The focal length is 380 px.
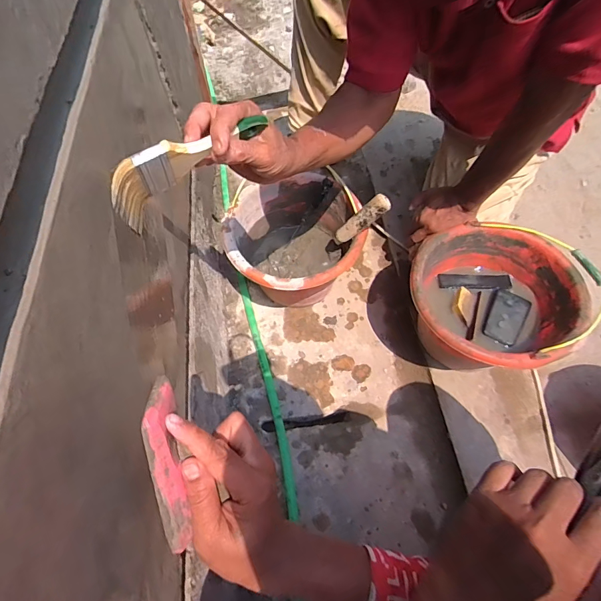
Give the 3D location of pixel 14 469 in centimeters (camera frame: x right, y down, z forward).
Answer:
(-14.0, 8.2, 18.5)

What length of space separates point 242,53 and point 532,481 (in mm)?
1573

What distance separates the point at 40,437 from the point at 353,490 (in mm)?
625

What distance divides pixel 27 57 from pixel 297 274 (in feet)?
2.10

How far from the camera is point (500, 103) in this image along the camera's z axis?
551 millimetres

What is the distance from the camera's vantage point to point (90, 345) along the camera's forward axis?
27.5 centimetres

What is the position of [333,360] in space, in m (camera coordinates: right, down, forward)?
(0.073, 0.131, 0.833)

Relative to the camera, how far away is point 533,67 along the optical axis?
0.50m

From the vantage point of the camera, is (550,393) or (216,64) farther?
(216,64)

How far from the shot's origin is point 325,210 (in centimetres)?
87.8

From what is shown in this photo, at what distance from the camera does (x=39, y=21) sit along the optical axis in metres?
0.27

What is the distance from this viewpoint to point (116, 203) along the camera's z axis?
35.6cm

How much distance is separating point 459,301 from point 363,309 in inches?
8.59

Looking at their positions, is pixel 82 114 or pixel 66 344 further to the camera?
pixel 82 114

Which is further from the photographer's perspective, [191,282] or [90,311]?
[191,282]

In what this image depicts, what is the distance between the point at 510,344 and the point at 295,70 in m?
0.78

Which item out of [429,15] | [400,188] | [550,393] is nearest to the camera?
[429,15]

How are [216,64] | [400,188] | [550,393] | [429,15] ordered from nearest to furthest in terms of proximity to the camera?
[429,15] → [550,393] → [400,188] → [216,64]

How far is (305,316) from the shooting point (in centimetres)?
88.8

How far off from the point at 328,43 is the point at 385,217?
16.61 inches

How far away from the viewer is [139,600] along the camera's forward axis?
296 mm

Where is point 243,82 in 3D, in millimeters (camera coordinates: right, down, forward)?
(-202, -775, 1344)

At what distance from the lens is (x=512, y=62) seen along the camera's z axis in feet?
1.58
